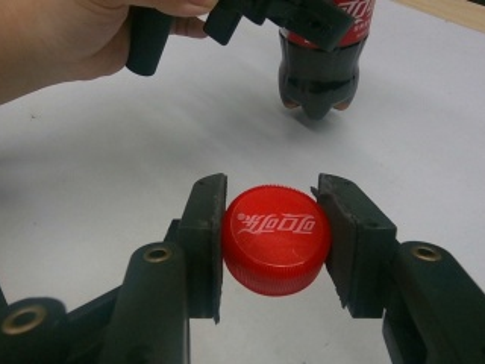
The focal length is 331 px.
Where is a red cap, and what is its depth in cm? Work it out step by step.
Location: (275, 240)
Opposite edges: (276, 185), (276, 296)
Span in pixels = 296 - 185 = 111 px
Physical span ≈ 3.0 cm
Distance from the camera = focal length × physical span / span in pixels = 331 × 3.0 / 111 = 8.9 cm
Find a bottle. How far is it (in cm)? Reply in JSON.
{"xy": [318, 72], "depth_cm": 23.2}
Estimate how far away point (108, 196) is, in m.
0.27
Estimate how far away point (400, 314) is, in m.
0.07
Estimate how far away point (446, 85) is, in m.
0.31
